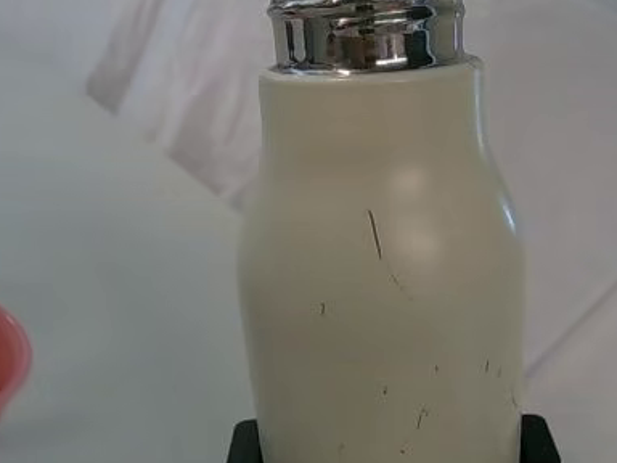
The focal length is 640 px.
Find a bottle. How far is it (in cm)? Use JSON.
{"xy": [381, 251], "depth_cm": 12.2}
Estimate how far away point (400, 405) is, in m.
0.133
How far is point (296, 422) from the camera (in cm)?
14.1
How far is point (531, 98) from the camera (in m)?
0.519
